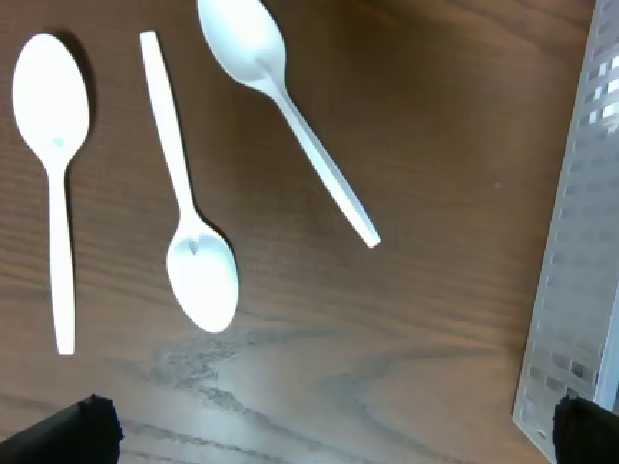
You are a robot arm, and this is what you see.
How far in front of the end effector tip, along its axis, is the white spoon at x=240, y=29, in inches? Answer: 8 inches.
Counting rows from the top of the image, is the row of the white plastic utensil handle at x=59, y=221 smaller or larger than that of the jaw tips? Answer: Smaller.
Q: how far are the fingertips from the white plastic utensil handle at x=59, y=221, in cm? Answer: 22 centimetres.
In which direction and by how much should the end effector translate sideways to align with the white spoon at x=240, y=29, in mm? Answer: 50 millimetres to the left.
